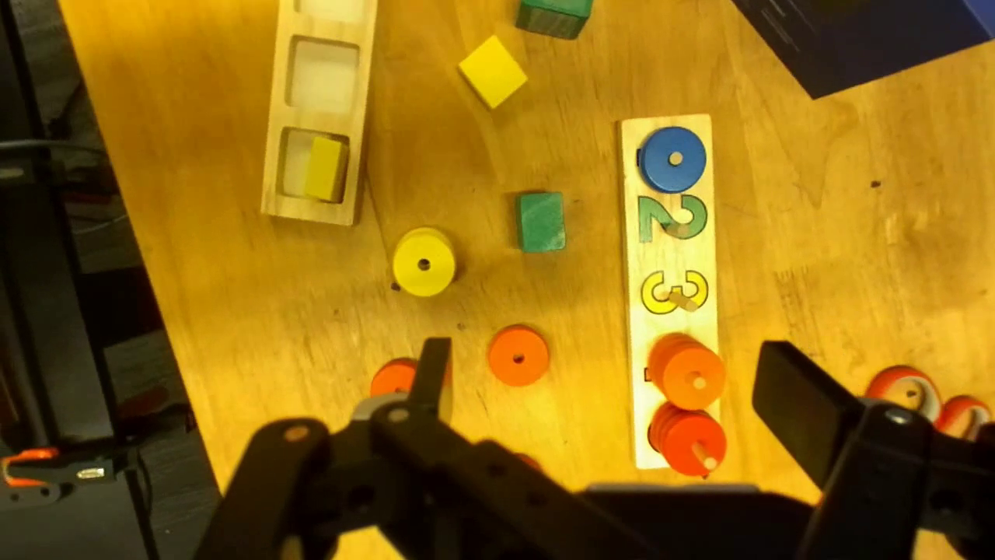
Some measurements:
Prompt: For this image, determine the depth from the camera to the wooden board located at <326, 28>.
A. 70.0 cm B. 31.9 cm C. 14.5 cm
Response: B

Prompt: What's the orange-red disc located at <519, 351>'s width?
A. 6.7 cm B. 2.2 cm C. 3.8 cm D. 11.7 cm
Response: C

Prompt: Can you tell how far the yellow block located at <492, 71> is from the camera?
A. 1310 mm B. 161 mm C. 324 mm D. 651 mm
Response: C

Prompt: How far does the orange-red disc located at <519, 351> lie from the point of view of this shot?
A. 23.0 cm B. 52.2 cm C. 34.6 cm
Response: C

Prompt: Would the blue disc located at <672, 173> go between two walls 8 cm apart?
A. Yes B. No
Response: A

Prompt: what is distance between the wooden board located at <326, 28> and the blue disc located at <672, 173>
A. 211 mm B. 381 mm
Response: A

